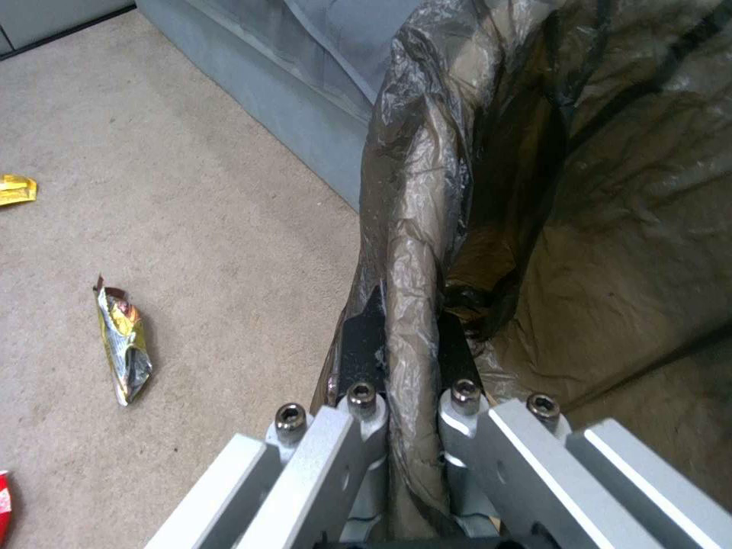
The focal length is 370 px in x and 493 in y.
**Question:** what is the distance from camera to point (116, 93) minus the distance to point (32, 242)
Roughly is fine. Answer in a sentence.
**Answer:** That's about 0.24 m.

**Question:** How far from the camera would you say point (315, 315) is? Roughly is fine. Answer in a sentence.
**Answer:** Its depth is about 0.62 m.

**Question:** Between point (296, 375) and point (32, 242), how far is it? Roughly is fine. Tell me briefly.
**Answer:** Close to 0.61 m.

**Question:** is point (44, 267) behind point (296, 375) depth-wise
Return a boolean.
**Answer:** True

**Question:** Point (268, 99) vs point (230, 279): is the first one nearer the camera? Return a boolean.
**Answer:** False

